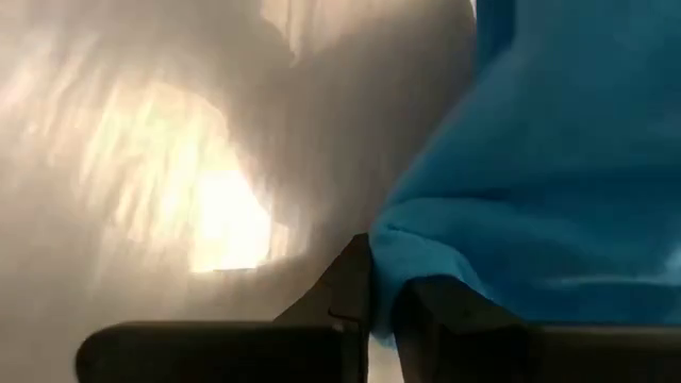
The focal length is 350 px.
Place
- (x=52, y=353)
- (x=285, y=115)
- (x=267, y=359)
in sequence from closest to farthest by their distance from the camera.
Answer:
(x=267, y=359) < (x=52, y=353) < (x=285, y=115)

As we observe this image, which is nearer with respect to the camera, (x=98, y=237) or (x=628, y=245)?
(x=98, y=237)

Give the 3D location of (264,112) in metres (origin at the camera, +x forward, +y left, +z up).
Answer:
(0.089, 0.020, 0.021)

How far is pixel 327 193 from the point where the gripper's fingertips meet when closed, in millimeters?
26

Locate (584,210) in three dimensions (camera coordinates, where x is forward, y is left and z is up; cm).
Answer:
(10.3, -7.3, -0.5)

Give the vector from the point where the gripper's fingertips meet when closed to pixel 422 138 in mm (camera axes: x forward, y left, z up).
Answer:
(9, -17, 37)

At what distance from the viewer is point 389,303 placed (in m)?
0.083

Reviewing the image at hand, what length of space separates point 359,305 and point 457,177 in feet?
0.193

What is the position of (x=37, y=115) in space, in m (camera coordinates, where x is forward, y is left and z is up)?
(0.065, 0.058, 0.015)

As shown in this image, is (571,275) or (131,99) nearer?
(131,99)

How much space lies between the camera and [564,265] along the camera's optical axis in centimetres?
10.3

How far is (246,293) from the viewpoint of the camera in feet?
0.279

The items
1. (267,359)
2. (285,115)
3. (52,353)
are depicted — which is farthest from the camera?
(285,115)

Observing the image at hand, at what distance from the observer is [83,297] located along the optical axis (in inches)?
2.69

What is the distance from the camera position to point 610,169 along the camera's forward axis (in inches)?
3.96

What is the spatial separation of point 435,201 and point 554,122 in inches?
1.59

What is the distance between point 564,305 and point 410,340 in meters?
0.061

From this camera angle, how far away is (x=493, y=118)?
3.95 inches

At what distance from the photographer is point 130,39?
0.245 ft

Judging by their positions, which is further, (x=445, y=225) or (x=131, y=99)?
(x=445, y=225)

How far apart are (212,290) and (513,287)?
87mm

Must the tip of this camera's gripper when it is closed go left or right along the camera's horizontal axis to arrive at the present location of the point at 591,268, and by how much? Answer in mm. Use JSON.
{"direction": "right", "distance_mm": 64}

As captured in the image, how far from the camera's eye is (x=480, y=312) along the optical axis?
6.2cm

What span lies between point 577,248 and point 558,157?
2.8 cm

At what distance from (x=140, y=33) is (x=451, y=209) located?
9.2 centimetres

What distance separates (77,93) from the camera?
0.069 m
